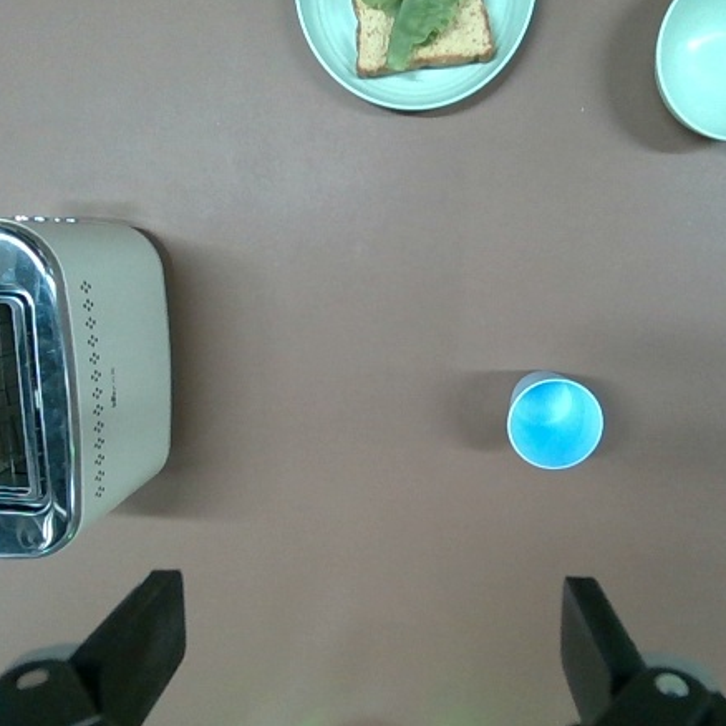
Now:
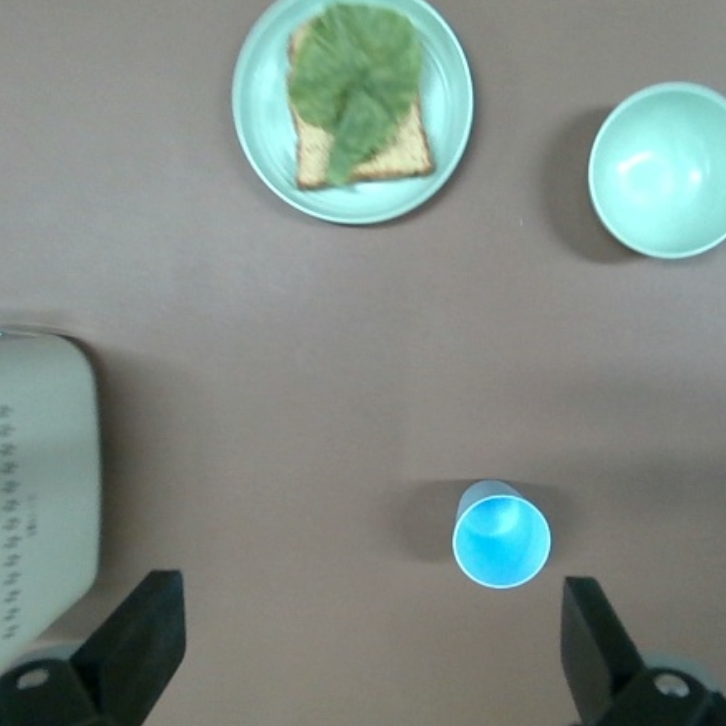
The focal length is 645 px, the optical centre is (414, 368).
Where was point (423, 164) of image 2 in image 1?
[484, 48]
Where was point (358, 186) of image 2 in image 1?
[418, 72]
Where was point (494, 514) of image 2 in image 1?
[548, 400]
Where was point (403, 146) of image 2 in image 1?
[464, 28]
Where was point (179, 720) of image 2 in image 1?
[247, 589]
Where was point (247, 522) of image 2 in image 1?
[308, 408]
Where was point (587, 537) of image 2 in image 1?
[638, 429]
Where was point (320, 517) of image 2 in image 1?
[378, 405]
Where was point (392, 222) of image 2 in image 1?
[450, 110]
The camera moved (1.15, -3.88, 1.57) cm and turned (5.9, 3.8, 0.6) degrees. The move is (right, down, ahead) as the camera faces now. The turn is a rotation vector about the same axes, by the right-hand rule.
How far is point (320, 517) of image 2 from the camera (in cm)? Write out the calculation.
Same point in image 1: (378, 405)
Lens distortion: small
With the camera's turn undone = (378, 405) rotated by (-5.9, -3.8, -0.6) degrees = (335, 473)
Parallax in y = 473 − 517 = -44 px
Pixels from centre = 473 − 368 = 105 px
Depth = (focal length × move down − pixels from centre × move ahead) ÷ parallax = (645 × (-3.88) − 105 × 1.57) ÷ (-44) = (-2502.6 − 164.85) ÷ (-44) = -2667.45 ÷ (-44) = 60.6 cm
